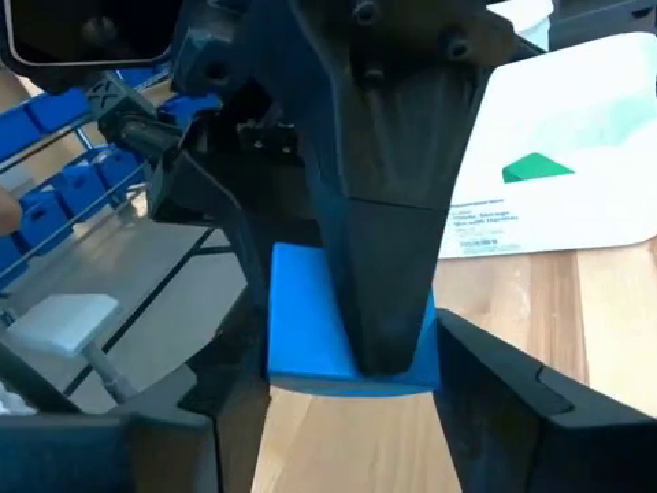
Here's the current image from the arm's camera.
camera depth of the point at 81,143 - 3166mm
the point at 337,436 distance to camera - 231mm
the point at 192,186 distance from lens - 139mm
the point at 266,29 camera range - 91mm
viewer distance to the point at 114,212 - 3233mm
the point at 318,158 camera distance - 92mm
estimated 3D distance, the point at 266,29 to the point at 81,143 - 3641mm
